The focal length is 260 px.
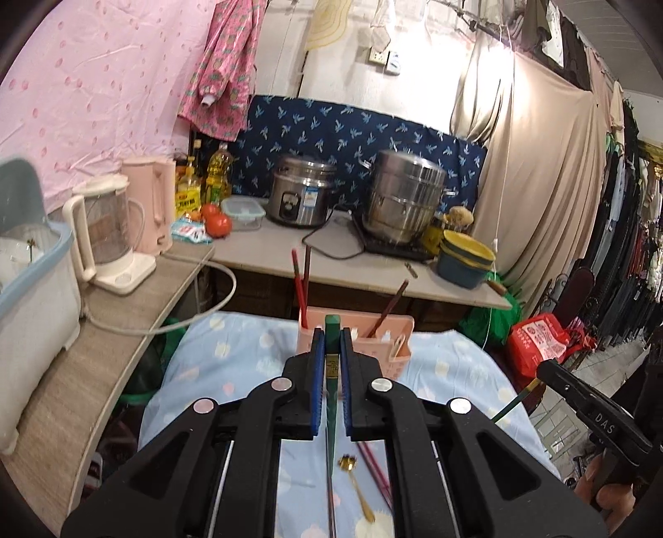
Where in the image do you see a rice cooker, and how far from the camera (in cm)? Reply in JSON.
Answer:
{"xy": [300, 194], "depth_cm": 87.9}

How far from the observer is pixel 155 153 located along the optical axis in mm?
752

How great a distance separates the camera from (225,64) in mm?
677

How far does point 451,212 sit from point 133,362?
116.2 centimetres

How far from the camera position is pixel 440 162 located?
1.081 metres

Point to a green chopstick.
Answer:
(332, 397)

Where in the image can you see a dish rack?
(32, 264)

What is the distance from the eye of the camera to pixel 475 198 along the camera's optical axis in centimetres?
108.2

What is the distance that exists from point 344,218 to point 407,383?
883 mm

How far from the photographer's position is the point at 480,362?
49.8 centimetres

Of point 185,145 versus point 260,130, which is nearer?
point 185,145

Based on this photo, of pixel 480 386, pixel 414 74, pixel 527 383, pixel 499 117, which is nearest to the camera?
pixel 480 386

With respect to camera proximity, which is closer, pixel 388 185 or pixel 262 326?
pixel 262 326

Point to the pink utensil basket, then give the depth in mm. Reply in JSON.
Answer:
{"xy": [389, 355], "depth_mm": 363}

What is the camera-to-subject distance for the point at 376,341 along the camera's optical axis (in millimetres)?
346

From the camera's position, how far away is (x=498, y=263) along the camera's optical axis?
1.187m

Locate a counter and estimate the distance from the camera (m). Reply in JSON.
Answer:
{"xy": [332, 264], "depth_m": 0.771}

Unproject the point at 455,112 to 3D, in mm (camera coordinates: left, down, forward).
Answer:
(-658, -834, 1060)

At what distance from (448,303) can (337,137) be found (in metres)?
0.848

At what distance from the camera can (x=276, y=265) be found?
0.698 m

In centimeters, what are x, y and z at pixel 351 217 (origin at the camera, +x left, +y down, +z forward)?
(-9.0, -23.3, 115.5)

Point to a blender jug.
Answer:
(110, 235)

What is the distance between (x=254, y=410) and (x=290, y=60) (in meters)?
1.372
